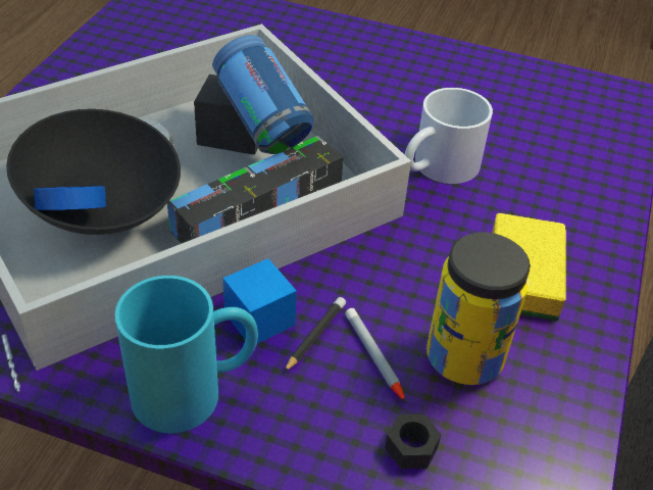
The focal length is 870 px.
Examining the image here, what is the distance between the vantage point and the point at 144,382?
26.68 inches

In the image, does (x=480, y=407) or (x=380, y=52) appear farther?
(x=380, y=52)

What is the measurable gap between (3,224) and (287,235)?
294mm

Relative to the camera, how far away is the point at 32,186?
0.852m

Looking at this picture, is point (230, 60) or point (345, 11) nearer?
point (230, 60)

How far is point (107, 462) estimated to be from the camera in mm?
1384

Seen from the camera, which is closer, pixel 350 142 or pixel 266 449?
pixel 266 449

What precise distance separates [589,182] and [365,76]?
1.033ft

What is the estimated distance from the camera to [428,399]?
759 millimetres

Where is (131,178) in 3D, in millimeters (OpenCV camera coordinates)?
(-203, -69, 902)

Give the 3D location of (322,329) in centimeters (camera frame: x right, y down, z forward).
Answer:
(-0.3, 7.8, 80.2)

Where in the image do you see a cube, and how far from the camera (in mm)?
(261, 298), 769 mm

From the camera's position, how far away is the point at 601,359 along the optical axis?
800 millimetres

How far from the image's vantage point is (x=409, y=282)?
858 mm

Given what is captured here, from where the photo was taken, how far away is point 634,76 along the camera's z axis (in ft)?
7.443

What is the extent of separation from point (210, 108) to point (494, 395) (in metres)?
0.434

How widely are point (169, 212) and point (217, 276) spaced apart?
0.309 ft

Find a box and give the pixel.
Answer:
(255, 189)

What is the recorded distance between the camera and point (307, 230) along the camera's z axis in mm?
851
